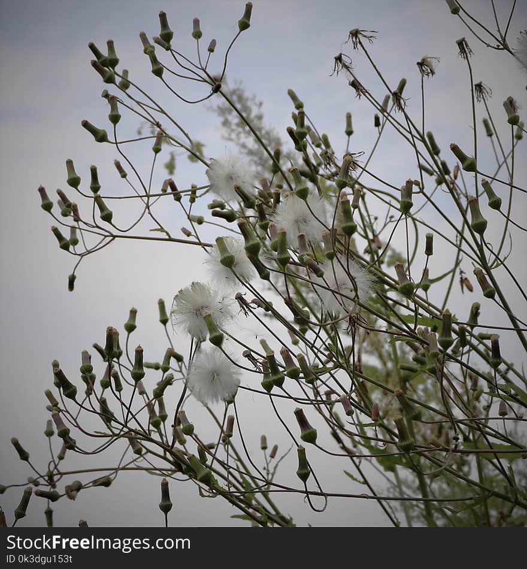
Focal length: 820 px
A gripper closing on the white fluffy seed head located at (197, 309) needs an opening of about 2 centimetres.
